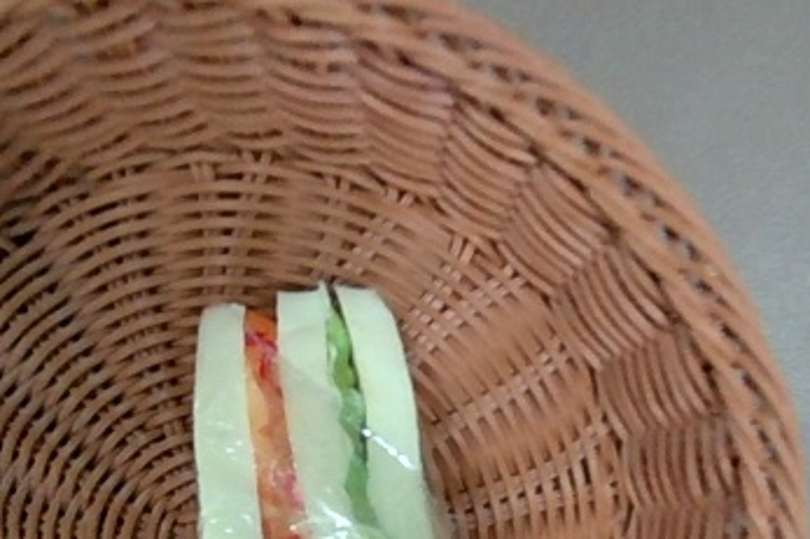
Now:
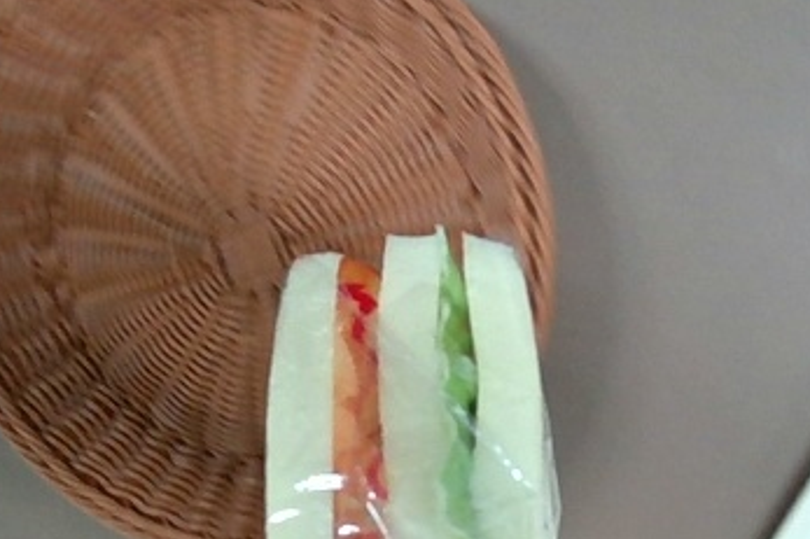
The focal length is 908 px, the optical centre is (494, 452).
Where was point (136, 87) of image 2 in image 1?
[110, 226]
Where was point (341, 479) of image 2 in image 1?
moved
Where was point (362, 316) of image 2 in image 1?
moved
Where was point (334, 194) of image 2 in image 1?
hidden
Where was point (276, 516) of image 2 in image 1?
moved
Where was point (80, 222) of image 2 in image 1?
out of view
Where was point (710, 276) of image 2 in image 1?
out of view
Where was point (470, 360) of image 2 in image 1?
moved
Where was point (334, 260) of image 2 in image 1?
moved
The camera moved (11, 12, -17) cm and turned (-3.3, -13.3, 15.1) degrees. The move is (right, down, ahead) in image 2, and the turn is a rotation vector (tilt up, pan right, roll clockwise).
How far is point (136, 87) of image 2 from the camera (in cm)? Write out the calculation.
In image 1: (110, 226)
Lens distortion: small
Corrected for the turn = (110, 226) rotated by (3.3, 13.3, -15.1) degrees = (287, 264)
Parallax in y = 264 - 87 = 177 px
Pixels from centre = 264 - 452 = -188 px
Depth = (focal length × move down - pixels from centre × move ahead) / parallax = (908 × 12 - (-188) × (-17)) / 177 = (10896 - 3196) / 177 = 7700 / 177 = 43.5 cm
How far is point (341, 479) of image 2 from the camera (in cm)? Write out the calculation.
In image 1: it moved, so can't triangulate
Depth by eye ≈ 13.6 cm
